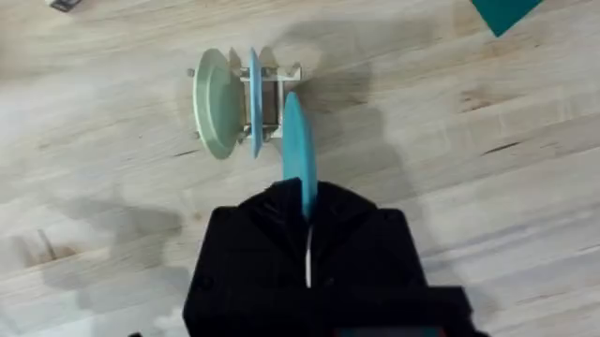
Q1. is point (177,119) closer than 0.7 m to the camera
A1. yep

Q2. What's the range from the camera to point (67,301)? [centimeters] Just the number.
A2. 46.7

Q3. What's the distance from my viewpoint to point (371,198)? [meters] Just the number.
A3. 0.452

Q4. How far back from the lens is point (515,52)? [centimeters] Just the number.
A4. 42.2

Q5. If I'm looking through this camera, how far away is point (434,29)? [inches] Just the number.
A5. 16.3

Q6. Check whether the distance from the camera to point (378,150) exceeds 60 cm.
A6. nope

